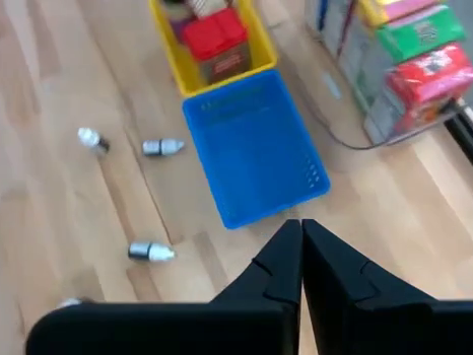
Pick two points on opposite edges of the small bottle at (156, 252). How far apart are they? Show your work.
True size ≈ 4.8 cm
Endpoints: (129, 249), (174, 254)
Size in the image = sqrt((174 - 129)^2 + (254 - 249)^2) = 45 px
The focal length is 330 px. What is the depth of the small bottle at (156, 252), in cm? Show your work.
Depth = focal length * true size / size in the image = 330 * 4.8 / 45 = 35.2 cm
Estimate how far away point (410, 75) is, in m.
0.284
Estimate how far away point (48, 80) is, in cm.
43.4
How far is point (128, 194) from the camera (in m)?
0.391
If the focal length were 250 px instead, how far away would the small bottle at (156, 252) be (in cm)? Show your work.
Depth = focal length * true size / size in the image = 250 * 4.8 / 45 = 26.7 cm
